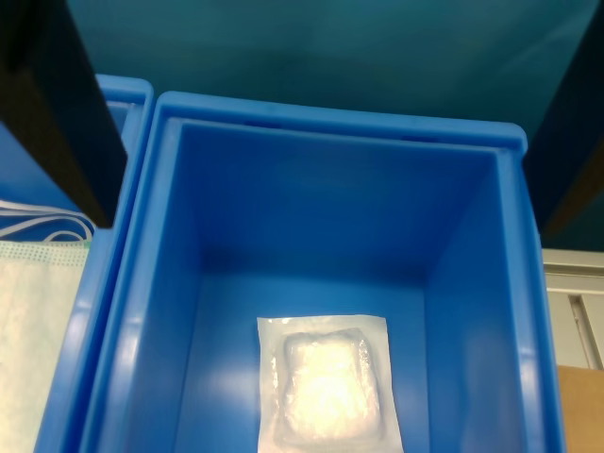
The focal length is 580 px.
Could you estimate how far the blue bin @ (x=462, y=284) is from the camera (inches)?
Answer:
roughly 10.6 inches
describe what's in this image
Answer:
A wrist camera looks down into a blue plastic bin with a clear packet of white material inside, with another blue bin holding what looks like a face mask to its left and dark gripper fingers at the upper edges.
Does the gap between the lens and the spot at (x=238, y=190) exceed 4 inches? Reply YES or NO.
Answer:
YES
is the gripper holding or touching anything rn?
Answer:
No, nothing is held between the fingers.
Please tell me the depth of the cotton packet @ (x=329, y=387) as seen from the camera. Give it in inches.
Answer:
roughly 10.9 inches
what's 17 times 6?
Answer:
17 times 6 is 102.
